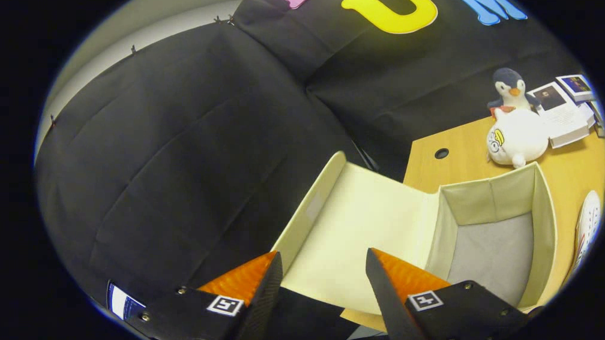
1. Depth of the wooden desk at (466,153) from the viewer?
A) 0.841 meters
B) 1.559 meters
C) 0.454 meters
D) 2.887 meters
C
2. Depth of the surface at (292,39) from the viewer?
A) 1.723 meters
B) 0.455 meters
C) 1.105 meters
D) 0.709 meters
D
3. Depth of the surface at (466,63) from the viewer?
A) 0.107 meters
B) 0.209 meters
C) 0.407 meters
D) 0.792 meters
C
4. Depth of the surface at (209,153) from the viewer?
A) 0.929 meters
B) 0.581 meters
B
5. Depth of the surface at (335,148) from the viewer?
A) 0.560 meters
B) 0.875 meters
B
6. Depth of the surface at (205,174) from the viewer?
A) 0.563 meters
B) 0.894 meters
A
